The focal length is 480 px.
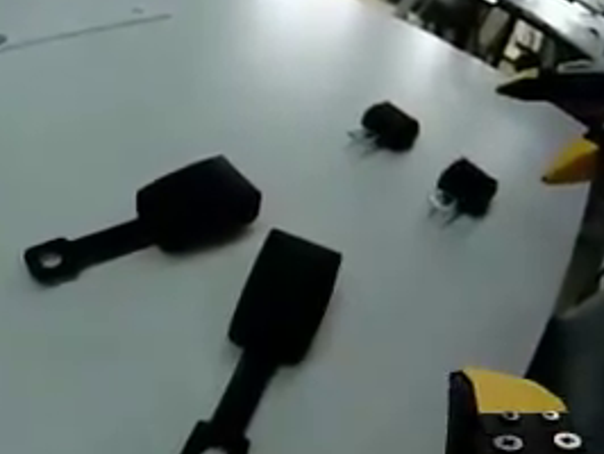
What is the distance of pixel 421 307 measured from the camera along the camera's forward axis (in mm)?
328

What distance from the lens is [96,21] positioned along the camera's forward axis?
52.5 centimetres

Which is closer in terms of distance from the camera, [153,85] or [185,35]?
[153,85]

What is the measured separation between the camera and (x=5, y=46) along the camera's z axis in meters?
0.428

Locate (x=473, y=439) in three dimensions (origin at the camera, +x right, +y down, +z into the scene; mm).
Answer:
(37, 43, 88)

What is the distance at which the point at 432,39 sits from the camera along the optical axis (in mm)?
807

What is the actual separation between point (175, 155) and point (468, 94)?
46.2cm

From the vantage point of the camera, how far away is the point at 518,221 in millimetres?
441

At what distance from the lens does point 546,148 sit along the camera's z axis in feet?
1.930

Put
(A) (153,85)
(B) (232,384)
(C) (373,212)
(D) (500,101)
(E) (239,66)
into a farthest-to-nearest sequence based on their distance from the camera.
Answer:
1. (D) (500,101)
2. (E) (239,66)
3. (A) (153,85)
4. (C) (373,212)
5. (B) (232,384)

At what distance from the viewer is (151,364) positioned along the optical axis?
24.0cm

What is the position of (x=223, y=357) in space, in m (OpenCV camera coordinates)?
(-0.040, 0.073, 0.258)

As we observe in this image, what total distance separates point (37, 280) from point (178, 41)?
379mm

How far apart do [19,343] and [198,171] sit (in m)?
0.164

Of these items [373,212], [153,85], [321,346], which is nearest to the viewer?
[321,346]

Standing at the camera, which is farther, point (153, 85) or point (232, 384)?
point (153, 85)

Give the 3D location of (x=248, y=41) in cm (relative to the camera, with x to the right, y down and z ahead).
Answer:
(-6.3, -23.5, 58.2)

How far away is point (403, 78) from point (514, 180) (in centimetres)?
21.8

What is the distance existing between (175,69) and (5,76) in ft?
0.595

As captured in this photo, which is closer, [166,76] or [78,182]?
[78,182]

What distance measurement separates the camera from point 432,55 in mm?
734

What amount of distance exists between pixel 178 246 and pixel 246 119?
0.182m

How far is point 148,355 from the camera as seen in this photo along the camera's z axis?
244mm
